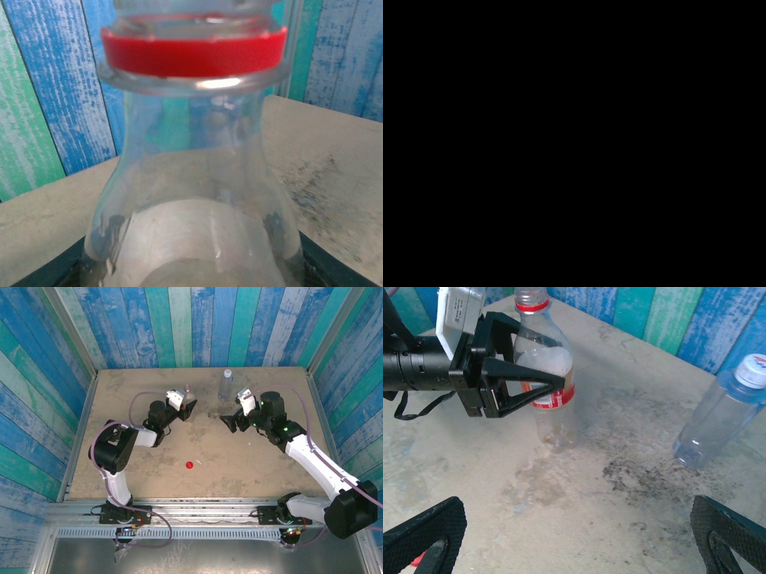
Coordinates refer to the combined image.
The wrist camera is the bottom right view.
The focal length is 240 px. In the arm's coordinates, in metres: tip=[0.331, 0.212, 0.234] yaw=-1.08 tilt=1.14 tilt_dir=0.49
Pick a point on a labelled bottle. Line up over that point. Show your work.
Labelled bottle: pixel (545, 365)
Going straight down, the gripper lands at: (580, 573)
Error right in the picture ≈ -0.032 m
Error up in the picture ≈ 0.160 m
Picture right, in the arm's axes = (cos(yaw), sin(yaw)) = (cos(-1.08), sin(-1.08)) = (0.471, -0.882)
Picture up, in the arm's axes = (-sin(yaw), cos(yaw)) = (0.882, 0.471)
Move = error right · picture right + error up · picture up = -0.032 · (0.471, -0.882) + 0.160 · (0.882, 0.471) = (0.126, 0.104) m
Target = tip + move = (0.331, 0.212) + (0.126, 0.104) = (0.457, 0.316) m
Length of the move = √(0.126² + 0.104²) = 0.163 m
Lined up already (within 0.02 m)? 0.163 ≥ 0.02, so no
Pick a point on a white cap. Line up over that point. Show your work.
White cap: pixel (753, 371)
Going straight down, the gripper lands at: (580, 573)
Error right in the picture ≈ 0.164 m
Error up in the picture ≈ 0.141 m
Picture right, in the arm's axes = (cos(yaw), sin(yaw)) = (cos(-1.08), sin(-1.08)) = (0.471, -0.882)
Picture up, in the arm's axes = (-sin(yaw), cos(yaw)) = (0.882, 0.471)
Move = error right · picture right + error up · picture up = 0.164 · (0.471, -0.882) + 0.141 · (0.882, 0.471) = (0.202, -0.078) m
Target = tip + move = (0.331, 0.212) + (0.202, -0.078) = (0.533, 0.134) m
Length of the move = √(0.202² + (-0.078)²) = 0.217 m
Lined up already (within 0.02 m)? 0.217 ≥ 0.02, so no
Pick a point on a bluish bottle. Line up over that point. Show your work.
Bluish bottle: pixel (718, 419)
Going straight down, the gripper lands at: (580, 573)
Error right in the picture ≈ 0.158 m
Error up in the picture ≈ 0.135 m
Picture right, in the arm's axes = (cos(yaw), sin(yaw)) = (cos(-1.08), sin(-1.08)) = (0.471, -0.882)
Picture up, in the arm's axes = (-sin(yaw), cos(yaw)) = (0.882, 0.471)
Move = error right · picture right + error up · picture up = 0.158 · (0.471, -0.882) + 0.135 · (0.882, 0.471) = (0.193, -0.076) m
Target = tip + move = (0.331, 0.212) + (0.193, -0.076) = (0.524, 0.136) m
Length of the move = √(0.193² + (-0.076)²) = 0.207 m
Lined up already (within 0.02 m)? 0.207 ≥ 0.02, so no
